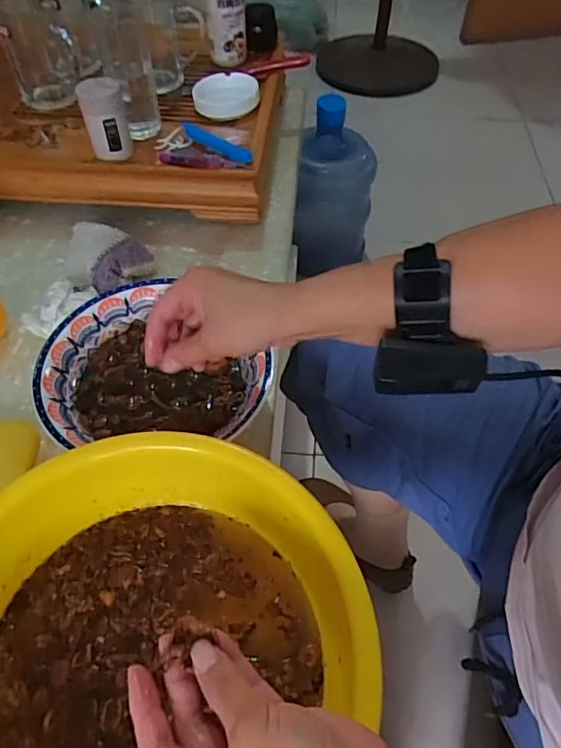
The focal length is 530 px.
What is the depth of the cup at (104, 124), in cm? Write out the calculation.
Edges: (95, 77), (113, 162)
Actual size ≈ 10.2 cm
Apparent size = √((113 − 95)² + (162 − 77)²) = 87 px
Depth = focal length × actual size / apparent size = 530 × 10.2 / 87 = 62.1 cm
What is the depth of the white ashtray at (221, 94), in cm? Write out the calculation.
Edges: (192, 97), (260, 97)
Actual size ≈ 9.3 cm
Apparent size = 260 − 192 = 68 px
Depth = focal length × actual size / apparent size = 530 × 9.3 / 68 = 72.5 cm
